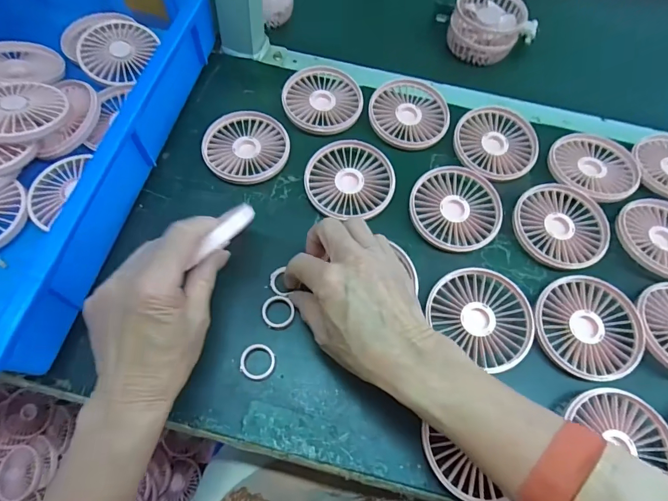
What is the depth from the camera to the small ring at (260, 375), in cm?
32.5
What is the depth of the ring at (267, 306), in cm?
34.5
